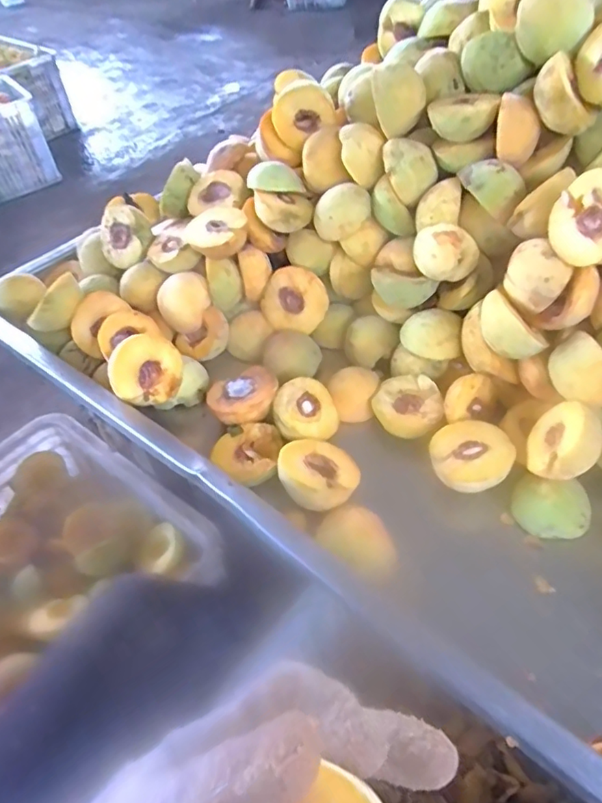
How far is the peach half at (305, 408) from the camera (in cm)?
53.9
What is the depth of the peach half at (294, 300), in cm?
62.9
